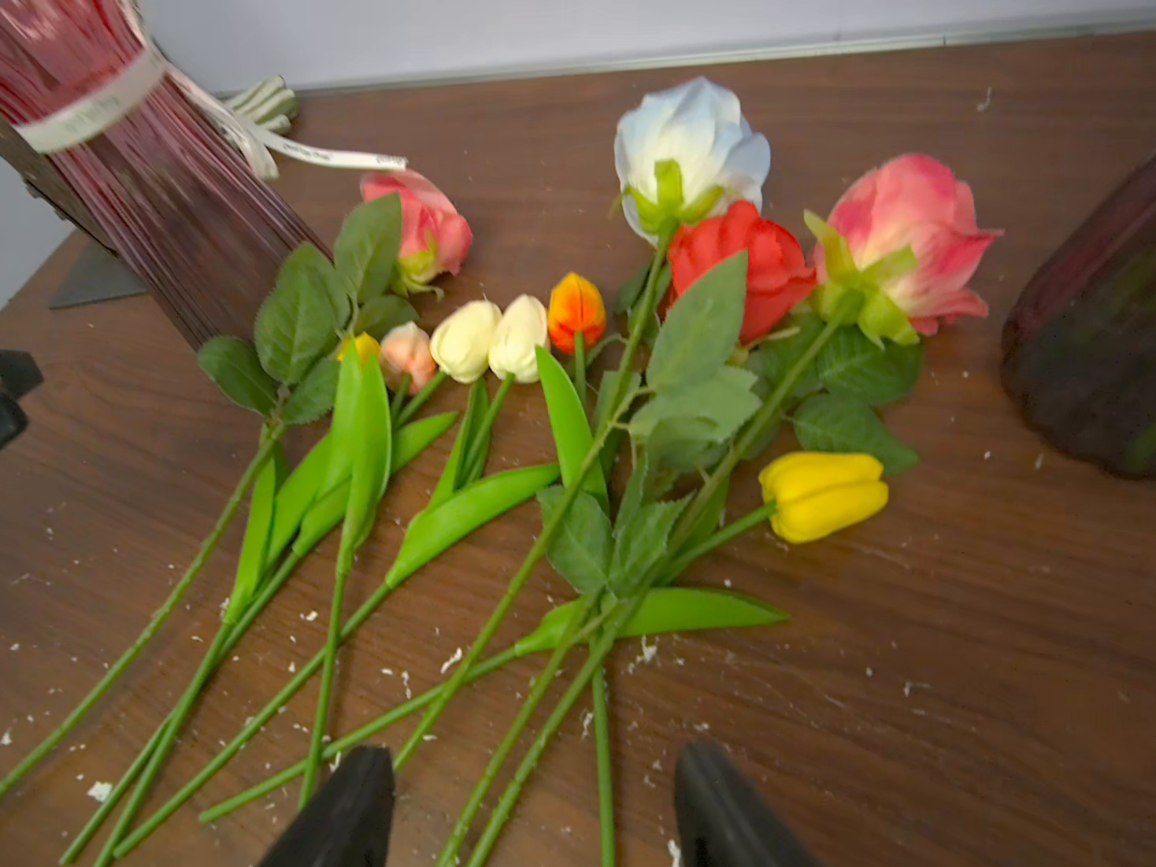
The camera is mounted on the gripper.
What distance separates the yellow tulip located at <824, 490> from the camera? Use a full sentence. The yellow tulip located at <824, 490> is at a depth of 20.9 cm.
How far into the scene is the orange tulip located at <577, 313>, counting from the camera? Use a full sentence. From the viewpoint of this photo, the orange tulip located at <577, 313> is 28.7 cm away.
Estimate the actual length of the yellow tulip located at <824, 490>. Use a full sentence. Lengthwise, the yellow tulip located at <824, 490> comes in at around 4.3 cm.
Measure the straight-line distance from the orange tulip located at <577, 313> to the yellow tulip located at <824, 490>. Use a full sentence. The direct distance between the orange tulip located at <577, 313> and the yellow tulip located at <824, 490> works out to 14.6 cm.
